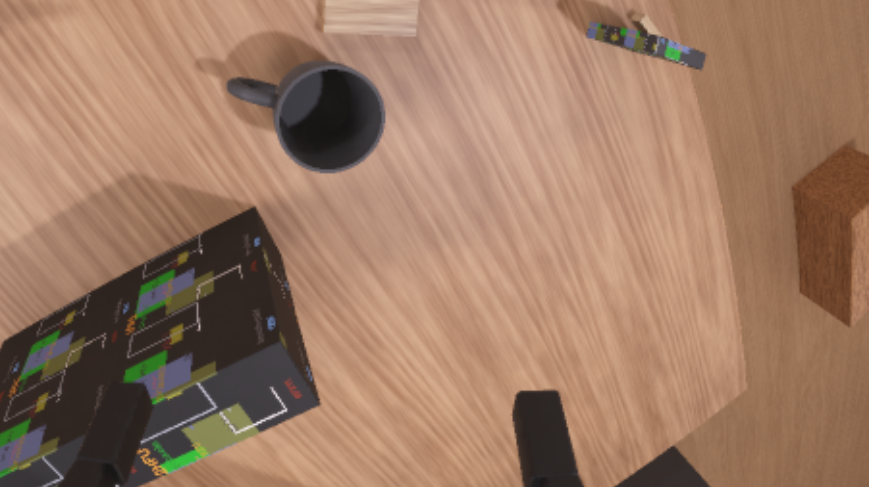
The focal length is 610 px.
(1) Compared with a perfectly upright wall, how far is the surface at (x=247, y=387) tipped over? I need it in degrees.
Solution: ~90 degrees
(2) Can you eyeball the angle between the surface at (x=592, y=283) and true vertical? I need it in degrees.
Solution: ~90 degrees
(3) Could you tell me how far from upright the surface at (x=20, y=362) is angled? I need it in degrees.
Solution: ~0 degrees
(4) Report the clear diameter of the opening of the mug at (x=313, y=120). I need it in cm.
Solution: ~6.6 centimeters
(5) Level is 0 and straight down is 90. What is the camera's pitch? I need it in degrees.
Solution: ~59 degrees
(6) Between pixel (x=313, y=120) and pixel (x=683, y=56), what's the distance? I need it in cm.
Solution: ~28.4 centimeters
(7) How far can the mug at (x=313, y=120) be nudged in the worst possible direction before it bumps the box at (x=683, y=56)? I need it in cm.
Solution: ~20.1 centimeters
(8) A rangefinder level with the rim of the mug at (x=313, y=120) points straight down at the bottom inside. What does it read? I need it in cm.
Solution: ~6.8 centimeters
